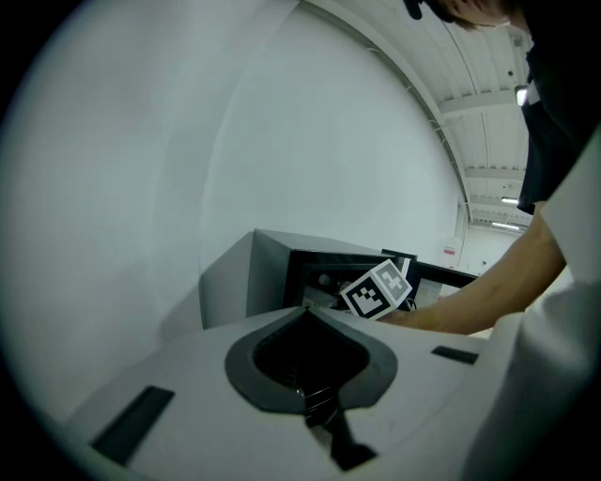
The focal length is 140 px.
- the fridge at (283, 273) depth from viewpoint (centimetres): 22
- the point at (340, 160) depth from viewpoint (centimetres): 63
- measured depth of the point at (265, 278) (centimetres): 31
- the point at (362, 138) to the fridge at (283, 273) dist (centimetres): 86
